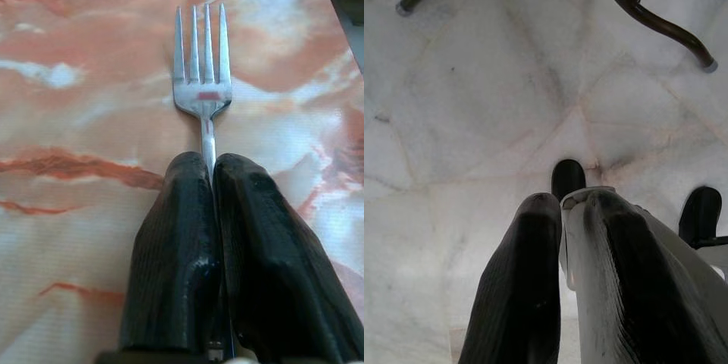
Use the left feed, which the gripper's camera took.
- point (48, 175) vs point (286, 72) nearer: Point (48, 175).
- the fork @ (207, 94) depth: 13cm.
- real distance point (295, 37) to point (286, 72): 3cm.
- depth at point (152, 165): 11cm.
